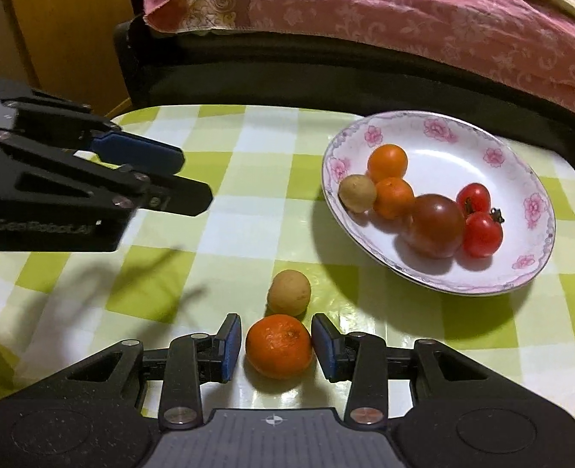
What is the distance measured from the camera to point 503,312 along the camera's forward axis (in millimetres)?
168

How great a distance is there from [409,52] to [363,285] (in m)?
0.230

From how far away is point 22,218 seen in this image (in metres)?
0.064

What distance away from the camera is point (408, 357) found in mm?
86

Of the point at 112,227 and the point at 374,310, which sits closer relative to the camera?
the point at 112,227

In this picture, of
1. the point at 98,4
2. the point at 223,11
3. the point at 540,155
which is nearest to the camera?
the point at 540,155

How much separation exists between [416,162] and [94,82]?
75.5cm

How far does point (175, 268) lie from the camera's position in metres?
0.206

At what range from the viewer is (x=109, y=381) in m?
0.058

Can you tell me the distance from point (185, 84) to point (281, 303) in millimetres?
298

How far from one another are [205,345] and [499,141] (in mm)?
274

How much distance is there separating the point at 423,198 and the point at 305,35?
220mm

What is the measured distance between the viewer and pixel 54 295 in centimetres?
19.0

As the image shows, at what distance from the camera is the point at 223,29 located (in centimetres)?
29.0

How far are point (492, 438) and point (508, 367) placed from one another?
0.496 ft

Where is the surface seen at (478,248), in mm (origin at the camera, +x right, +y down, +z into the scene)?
(121, 8, 175)

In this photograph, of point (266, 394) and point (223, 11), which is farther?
point (223, 11)

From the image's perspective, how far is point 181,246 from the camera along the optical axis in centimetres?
21.8

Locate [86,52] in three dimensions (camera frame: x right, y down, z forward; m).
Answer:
(-0.472, -0.440, 0.554)

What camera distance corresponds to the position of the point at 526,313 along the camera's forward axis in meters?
0.164

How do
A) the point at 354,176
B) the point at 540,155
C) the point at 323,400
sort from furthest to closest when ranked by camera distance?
the point at 540,155 > the point at 354,176 > the point at 323,400

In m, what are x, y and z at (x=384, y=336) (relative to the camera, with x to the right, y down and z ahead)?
(0.056, 0.058, 0.170)
